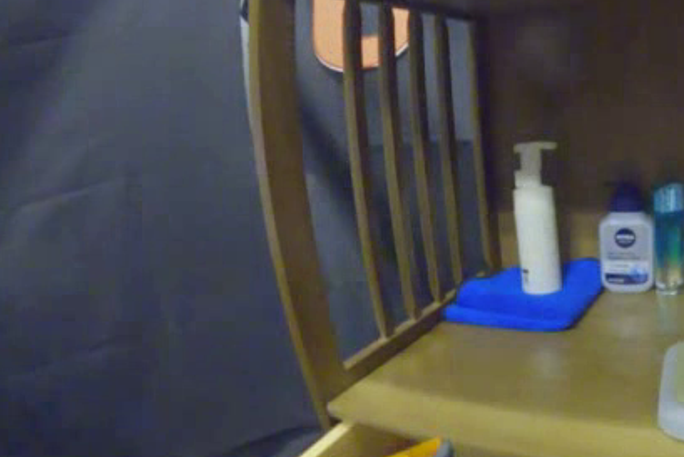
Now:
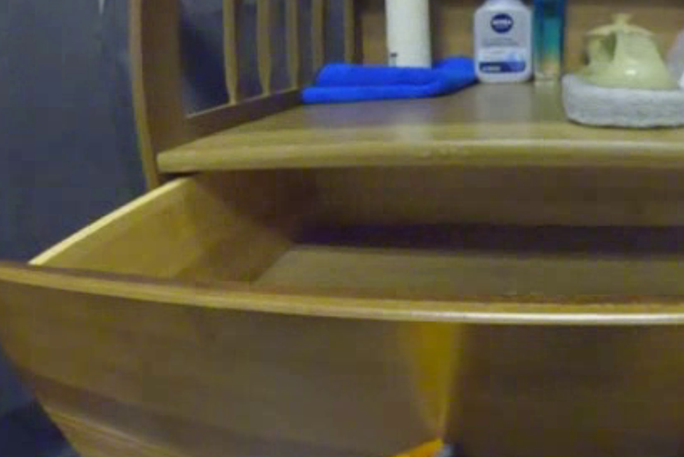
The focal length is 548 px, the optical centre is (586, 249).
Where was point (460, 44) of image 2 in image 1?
[588, 250]
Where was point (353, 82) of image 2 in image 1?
[490, 307]
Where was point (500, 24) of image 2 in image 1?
[624, 239]
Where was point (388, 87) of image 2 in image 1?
[522, 318]
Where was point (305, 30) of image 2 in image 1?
[439, 246]
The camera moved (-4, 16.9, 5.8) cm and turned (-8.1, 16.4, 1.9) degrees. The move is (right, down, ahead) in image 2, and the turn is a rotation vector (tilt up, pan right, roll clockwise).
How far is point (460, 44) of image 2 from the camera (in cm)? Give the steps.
Match in image 1: (588, 250)
Lens distortion: too large to triangulate
Estimated depth ≈ 56.3 cm
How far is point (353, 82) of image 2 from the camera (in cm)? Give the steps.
Match in image 1: (490, 307)
Lens distortion: too large to triangulate
Estimated depth ≈ 44.2 cm
